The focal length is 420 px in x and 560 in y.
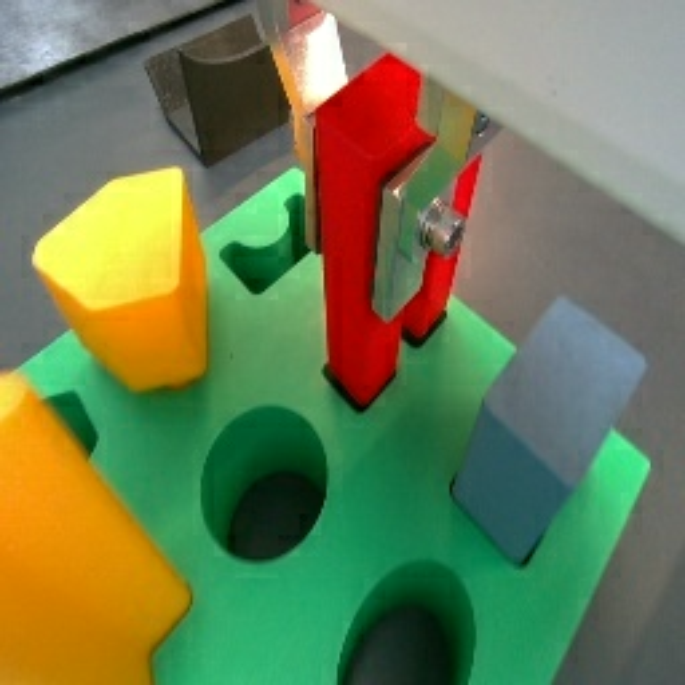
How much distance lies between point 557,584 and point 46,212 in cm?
40.1

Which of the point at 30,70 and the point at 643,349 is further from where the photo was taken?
the point at 30,70

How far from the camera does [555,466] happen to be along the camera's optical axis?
0.12 meters

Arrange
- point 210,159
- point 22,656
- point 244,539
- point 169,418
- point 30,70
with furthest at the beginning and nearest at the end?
point 30,70
point 210,159
point 244,539
point 169,418
point 22,656

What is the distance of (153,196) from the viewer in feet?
0.60

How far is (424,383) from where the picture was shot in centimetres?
19.4

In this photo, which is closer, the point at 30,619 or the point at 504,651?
the point at 30,619

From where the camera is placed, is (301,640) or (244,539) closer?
(301,640)

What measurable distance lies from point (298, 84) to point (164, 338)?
91 mm

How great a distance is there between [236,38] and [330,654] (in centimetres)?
43.8

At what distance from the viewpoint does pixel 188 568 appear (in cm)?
15.6

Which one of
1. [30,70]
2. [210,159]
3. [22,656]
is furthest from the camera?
[30,70]

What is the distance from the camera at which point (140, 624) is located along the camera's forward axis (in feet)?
0.43

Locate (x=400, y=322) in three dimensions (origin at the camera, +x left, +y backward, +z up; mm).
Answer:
(-28, -177, 7)

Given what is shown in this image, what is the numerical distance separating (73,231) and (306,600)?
0.479 feet

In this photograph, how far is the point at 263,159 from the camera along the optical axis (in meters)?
0.37

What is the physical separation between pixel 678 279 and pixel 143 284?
0.34 metres

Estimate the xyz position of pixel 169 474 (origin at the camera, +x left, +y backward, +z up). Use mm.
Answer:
(69, -174, -41)

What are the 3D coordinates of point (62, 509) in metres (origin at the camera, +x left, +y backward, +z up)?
(0.058, -0.089, -0.026)

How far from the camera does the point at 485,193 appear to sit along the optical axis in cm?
34.0

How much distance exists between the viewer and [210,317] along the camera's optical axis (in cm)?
21.6

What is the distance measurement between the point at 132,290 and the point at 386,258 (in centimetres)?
9.6

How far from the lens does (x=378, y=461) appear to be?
0.576ft
